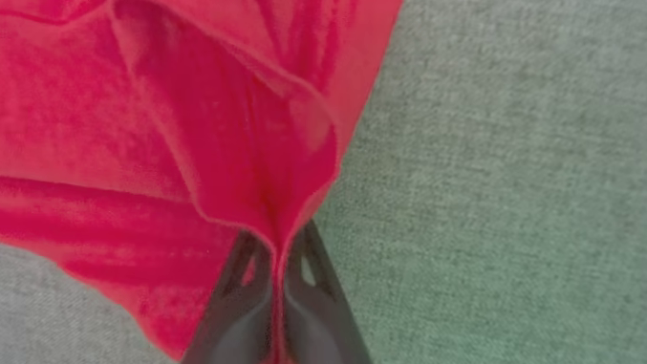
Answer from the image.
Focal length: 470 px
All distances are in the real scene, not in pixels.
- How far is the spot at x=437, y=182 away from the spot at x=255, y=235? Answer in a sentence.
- The straight-line distance between the spot at x=437, y=182 and the spot at x=255, y=235 is 1.4 inches.
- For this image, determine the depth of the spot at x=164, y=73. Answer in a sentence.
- From the lens, the spot at x=164, y=73 is about 3.5 inches away.
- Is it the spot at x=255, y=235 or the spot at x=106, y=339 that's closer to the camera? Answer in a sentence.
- Of the spot at x=255, y=235 and the spot at x=106, y=339, the one in front from the camera's view is the spot at x=255, y=235.
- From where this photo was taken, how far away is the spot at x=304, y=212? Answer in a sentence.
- The distance between the camera and the spot at x=304, y=212 comes out to 3.5 inches.
